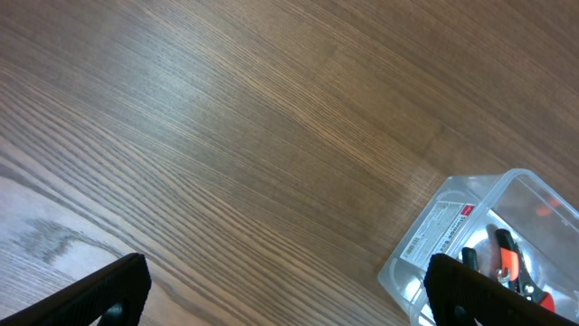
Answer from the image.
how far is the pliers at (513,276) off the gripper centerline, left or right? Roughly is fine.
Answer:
11 in to the right.
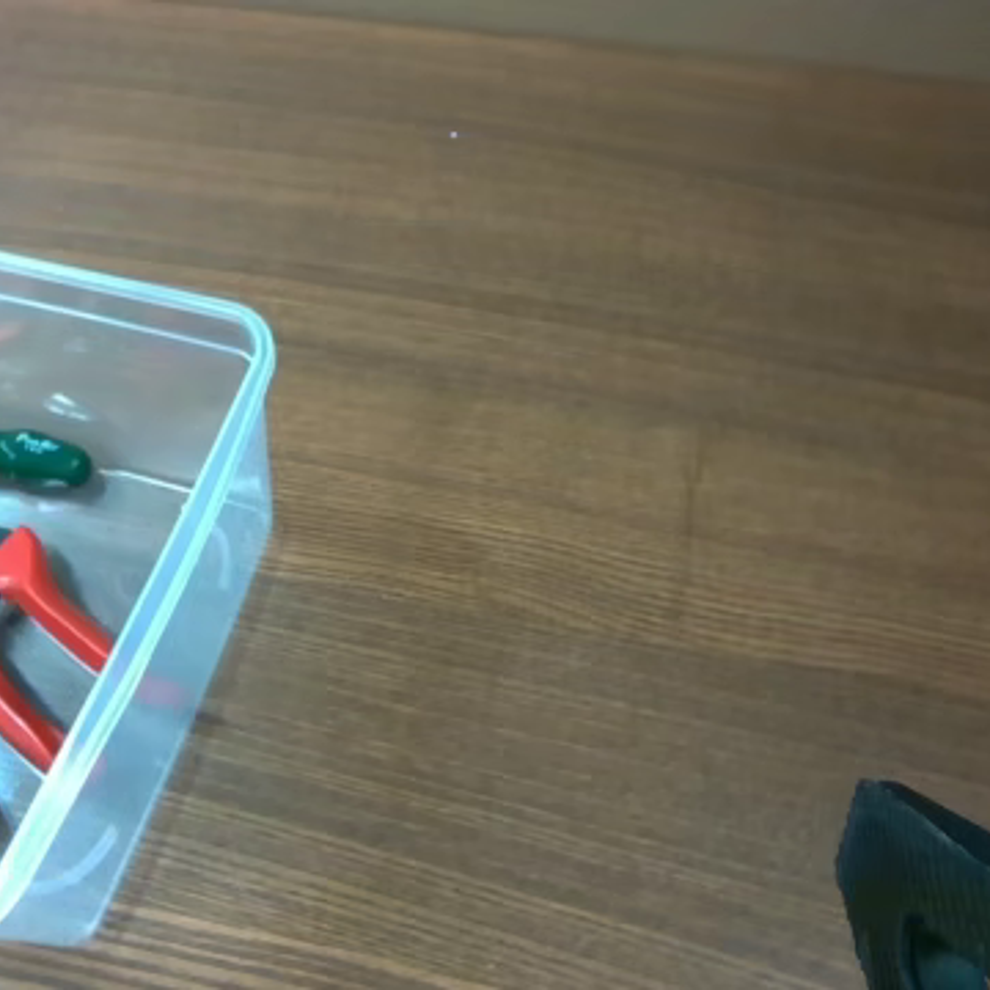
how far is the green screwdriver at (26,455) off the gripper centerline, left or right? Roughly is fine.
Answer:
6 in to the left.
